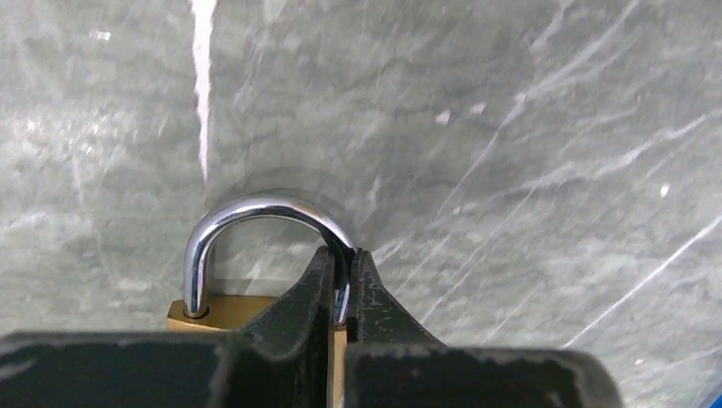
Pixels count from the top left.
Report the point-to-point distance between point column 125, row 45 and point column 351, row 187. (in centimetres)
7.4 cm

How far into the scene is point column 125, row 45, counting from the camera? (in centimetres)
11.1 cm

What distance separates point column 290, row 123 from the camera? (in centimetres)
12.8 cm

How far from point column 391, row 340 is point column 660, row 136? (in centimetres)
12.9 cm

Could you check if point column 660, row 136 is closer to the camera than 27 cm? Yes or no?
yes

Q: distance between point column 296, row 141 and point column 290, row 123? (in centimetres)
0.6 cm

